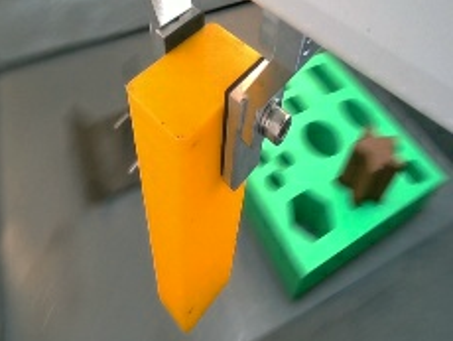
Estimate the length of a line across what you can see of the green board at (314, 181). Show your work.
Real size ≈ 23.9 cm
Edges: (258, 235), (386, 113)
Size in pixels = sqrt((386 - 258)^2 + (235 - 113)^2) = 177 px
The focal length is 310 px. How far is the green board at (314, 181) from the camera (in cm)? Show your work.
Depth = focal length * real size / size in pixels = 310 * 23.9 / 177 = 41.9 cm
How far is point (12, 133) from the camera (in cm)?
48.2
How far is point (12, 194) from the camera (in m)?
0.43
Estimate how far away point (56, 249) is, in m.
0.39
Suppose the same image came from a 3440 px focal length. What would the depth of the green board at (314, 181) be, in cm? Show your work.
Depth = focal length * real size / size in pixels = 3440 * 23.9 / 177 = 464.5 cm
